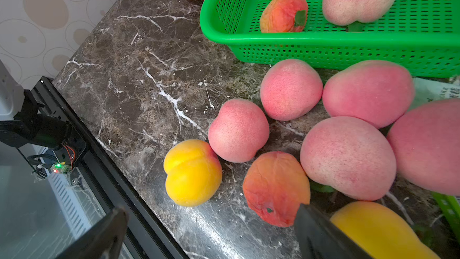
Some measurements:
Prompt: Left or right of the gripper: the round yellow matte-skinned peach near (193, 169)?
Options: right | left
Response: left

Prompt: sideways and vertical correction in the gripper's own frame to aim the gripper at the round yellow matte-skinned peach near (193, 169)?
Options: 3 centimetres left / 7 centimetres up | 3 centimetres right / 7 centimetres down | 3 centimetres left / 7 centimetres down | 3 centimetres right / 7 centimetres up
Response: 3 centimetres left / 7 centimetres down

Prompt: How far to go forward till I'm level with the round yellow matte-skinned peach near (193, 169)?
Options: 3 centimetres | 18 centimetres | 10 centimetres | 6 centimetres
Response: 10 centimetres

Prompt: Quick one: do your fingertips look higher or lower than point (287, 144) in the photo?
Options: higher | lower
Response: lower

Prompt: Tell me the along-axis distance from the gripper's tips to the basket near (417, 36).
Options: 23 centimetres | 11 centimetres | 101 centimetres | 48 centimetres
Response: 11 centimetres

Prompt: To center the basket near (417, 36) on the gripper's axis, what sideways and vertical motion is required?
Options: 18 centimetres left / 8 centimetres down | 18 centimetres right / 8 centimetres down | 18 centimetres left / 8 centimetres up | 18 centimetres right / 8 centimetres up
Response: 18 centimetres right / 8 centimetres up

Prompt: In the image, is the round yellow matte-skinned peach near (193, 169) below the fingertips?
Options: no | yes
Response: no

